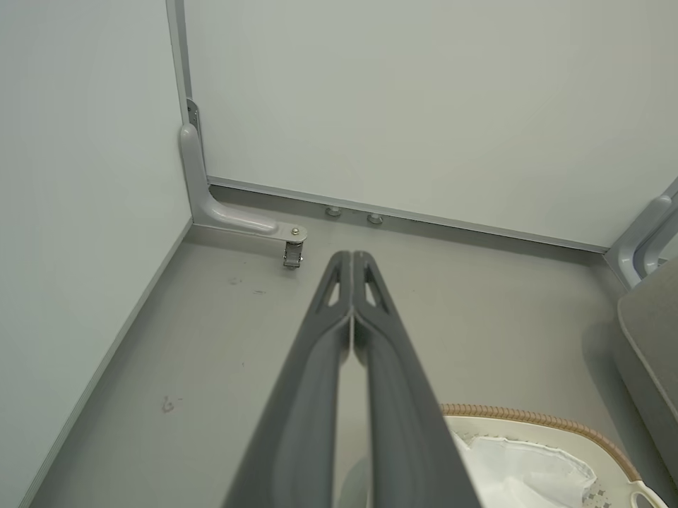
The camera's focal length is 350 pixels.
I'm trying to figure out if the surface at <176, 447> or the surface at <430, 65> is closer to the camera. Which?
the surface at <176, 447>
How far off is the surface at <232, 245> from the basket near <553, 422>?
598 millimetres
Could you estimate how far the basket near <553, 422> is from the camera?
390 millimetres
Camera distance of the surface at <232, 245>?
700 millimetres
